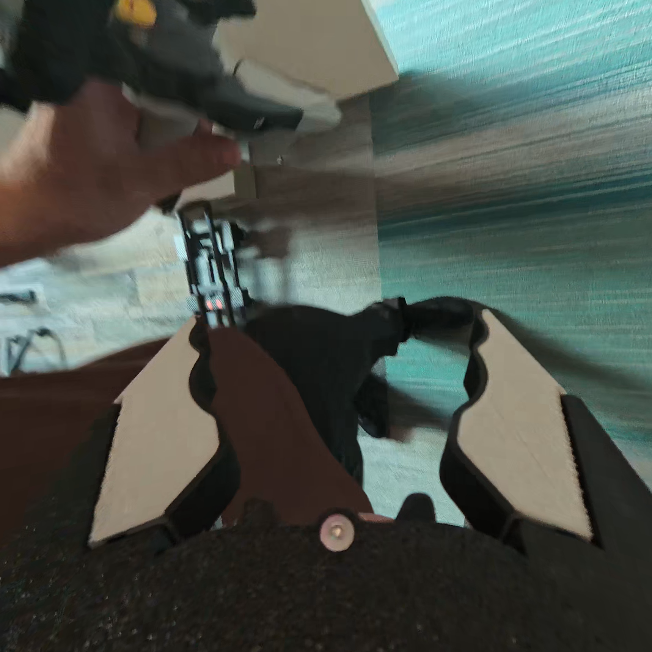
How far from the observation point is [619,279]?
75.4cm

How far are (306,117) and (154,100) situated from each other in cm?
9.7

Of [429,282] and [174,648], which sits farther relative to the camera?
[429,282]

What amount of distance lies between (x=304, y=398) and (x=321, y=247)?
0.832 meters

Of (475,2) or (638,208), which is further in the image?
(475,2)

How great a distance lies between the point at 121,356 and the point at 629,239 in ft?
3.543

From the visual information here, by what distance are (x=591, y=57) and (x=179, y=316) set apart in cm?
170.4

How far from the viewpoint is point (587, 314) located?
79.3cm

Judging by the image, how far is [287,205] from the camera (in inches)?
46.44

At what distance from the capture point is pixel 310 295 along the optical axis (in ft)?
3.913

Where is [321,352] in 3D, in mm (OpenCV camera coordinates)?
(-7, 42, 481)

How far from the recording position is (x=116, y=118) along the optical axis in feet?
0.540

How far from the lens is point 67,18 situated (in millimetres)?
114

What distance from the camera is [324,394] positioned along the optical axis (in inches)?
17.26

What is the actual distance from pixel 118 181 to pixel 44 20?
3.31 inches

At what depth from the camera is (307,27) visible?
0.730m

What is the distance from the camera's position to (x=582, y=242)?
2.560ft

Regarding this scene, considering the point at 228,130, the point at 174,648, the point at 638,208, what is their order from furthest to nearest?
the point at 638,208, the point at 228,130, the point at 174,648

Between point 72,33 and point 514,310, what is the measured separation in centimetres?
99.7

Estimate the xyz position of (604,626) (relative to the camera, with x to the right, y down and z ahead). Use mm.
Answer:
(41, 44, 41)

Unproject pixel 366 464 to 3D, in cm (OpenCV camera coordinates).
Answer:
(16.3, 54.7, 118.2)

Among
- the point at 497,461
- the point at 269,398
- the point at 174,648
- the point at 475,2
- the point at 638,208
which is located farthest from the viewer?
the point at 475,2

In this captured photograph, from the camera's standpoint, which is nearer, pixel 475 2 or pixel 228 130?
pixel 228 130
